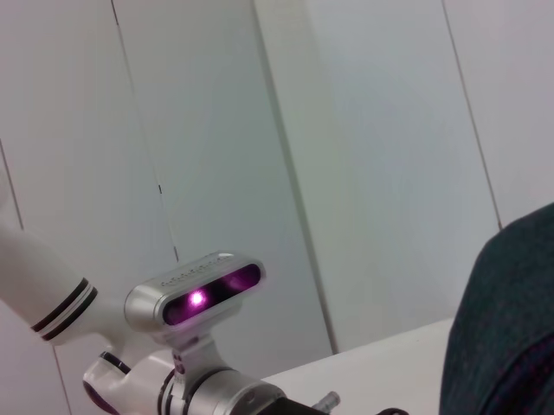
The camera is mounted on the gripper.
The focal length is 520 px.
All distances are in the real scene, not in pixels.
Q1. Let me check the distance from point [125, 340] to point [97, 213].
A1. 84 centimetres.

Q2. How far away does point [100, 177] sit from the point where this was shot?
A2. 124 centimetres.

Q3. What's the camera's distance to point [32, 205]?
A3. 121 centimetres.

Q4. Please compare point [399, 390] and point [12, 96] and say which is nearer to the camera.
A4. Point [399, 390].

